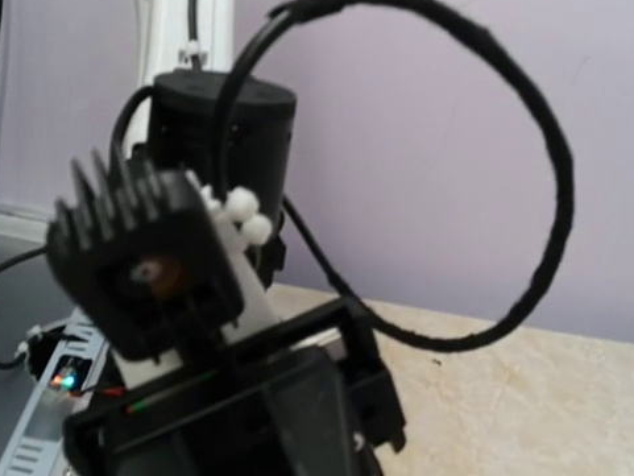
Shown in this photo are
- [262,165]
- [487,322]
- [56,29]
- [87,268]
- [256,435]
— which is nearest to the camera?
[87,268]

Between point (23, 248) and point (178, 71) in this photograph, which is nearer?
point (178, 71)

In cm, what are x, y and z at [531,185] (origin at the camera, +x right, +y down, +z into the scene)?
(23.8, -5.8, 72.3)

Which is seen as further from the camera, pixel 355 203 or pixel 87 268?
pixel 355 203

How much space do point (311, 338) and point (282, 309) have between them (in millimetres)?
496

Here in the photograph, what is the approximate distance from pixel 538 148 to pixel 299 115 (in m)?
0.26

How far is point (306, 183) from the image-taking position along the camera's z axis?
2.384 feet

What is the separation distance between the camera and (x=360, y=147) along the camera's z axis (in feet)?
2.31

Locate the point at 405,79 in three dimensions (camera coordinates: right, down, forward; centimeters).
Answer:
(8.9, -16.0, 66.4)

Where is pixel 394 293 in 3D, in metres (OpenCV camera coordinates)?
(0.093, 0.066, 0.801)

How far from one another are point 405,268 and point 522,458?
27.6 cm

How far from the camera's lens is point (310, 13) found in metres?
0.15

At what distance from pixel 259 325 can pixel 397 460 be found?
1.277ft

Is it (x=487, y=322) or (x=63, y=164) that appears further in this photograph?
(x=487, y=322)

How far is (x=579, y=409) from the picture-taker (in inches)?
25.54

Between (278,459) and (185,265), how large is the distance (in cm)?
7.7

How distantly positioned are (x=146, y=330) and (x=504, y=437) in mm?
516

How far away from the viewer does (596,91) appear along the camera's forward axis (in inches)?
26.18

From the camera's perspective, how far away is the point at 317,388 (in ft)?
0.58

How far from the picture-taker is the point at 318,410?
0.17m

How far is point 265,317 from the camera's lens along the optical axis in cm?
20.5

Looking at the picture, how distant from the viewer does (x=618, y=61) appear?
25.47 inches

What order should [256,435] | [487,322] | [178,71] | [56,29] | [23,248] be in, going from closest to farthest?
[256,435]
[178,71]
[56,29]
[23,248]
[487,322]
